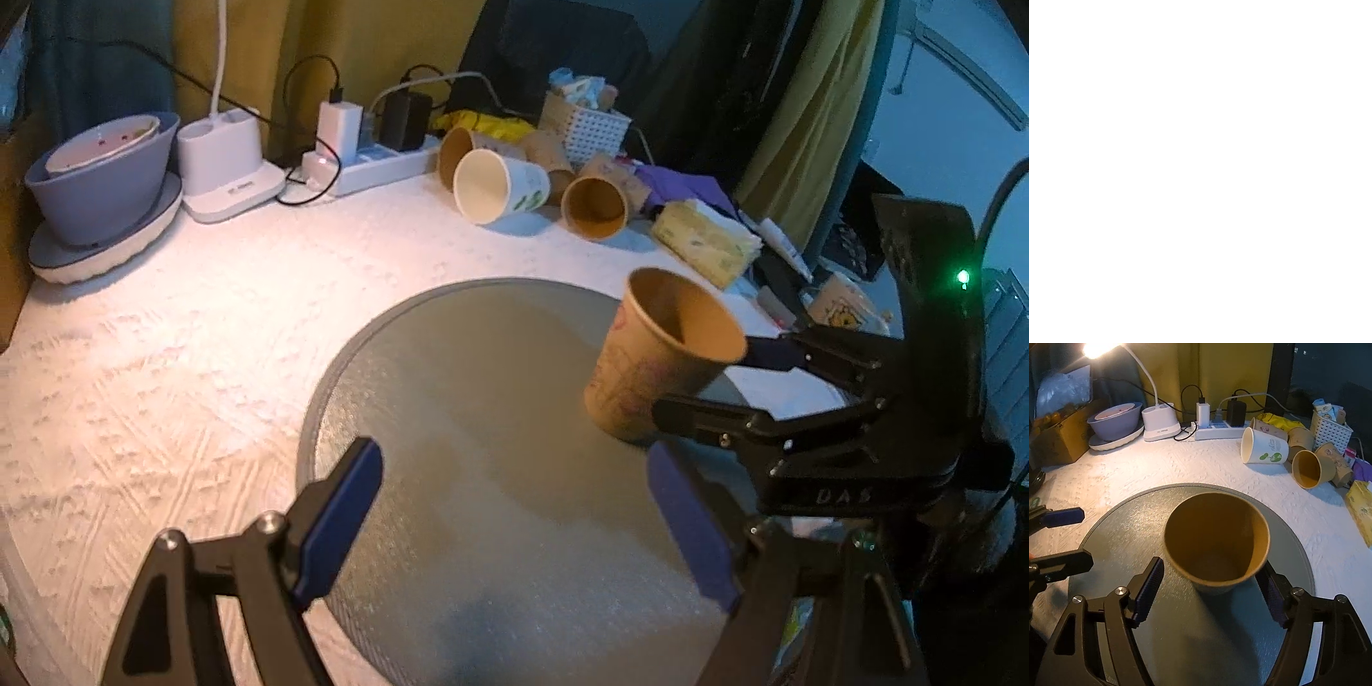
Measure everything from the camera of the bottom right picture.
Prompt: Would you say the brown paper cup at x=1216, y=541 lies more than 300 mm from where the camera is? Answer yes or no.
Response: no

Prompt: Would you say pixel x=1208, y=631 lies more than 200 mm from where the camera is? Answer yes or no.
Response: no

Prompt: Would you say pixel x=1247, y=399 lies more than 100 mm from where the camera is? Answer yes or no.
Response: yes

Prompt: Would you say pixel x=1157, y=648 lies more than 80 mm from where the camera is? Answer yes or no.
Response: yes

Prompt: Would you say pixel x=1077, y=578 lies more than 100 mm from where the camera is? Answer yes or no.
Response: yes

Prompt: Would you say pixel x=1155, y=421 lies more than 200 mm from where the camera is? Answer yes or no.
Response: yes

